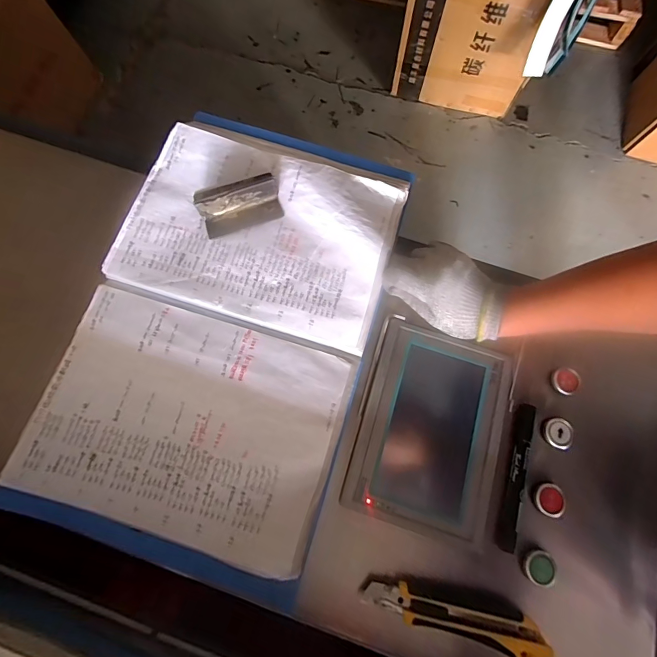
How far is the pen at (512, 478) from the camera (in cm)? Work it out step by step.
Edges: (525, 404), (502, 551)
Actual size parallel to the image plane ≈ 14.8 cm
Size in pixels = √((525 − 502)² + (551 − 404)²) = 149 px
Focal length ≈ 390 px
Depth = focal length × actual size ÷ size in pixels = 390 × 14.8 ÷ 149 = 38.7 cm
